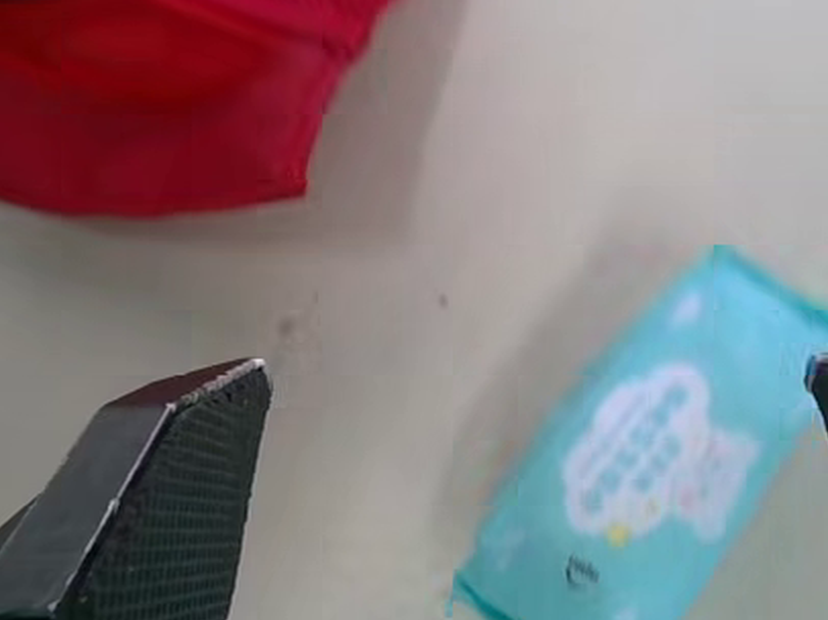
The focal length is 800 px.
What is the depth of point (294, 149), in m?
0.189
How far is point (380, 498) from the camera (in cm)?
18.3
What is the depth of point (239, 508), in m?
0.089
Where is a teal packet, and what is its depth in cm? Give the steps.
Position in the image: (649, 468)
Opposite edges: (557, 408), (740, 530)
Apparent size = √((740 − 557)² + (530 − 408)²) = 220 px
Physical size ≈ 4.8 cm
Distance = focal length × physical size ÷ apparent size = 800 × 4.8 ÷ 220 = 17.5 cm
